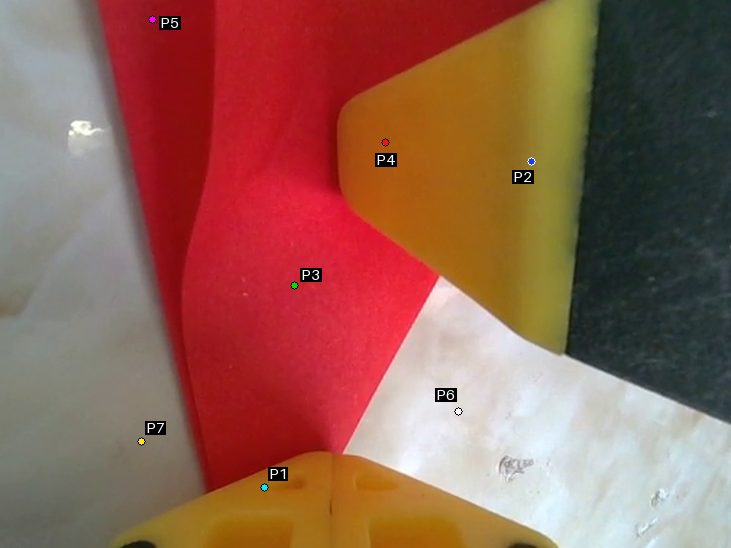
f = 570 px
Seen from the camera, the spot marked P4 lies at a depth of 7.2 cm.
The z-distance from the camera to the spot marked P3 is 8.4 cm.
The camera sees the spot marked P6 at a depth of 11.3 cm.
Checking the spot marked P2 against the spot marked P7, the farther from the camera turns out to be the spot marked P7.
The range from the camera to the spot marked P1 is 7.7 cm.
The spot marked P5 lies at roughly 6.5 cm from the camera.
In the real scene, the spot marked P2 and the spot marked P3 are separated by 4.3 cm, point to point.
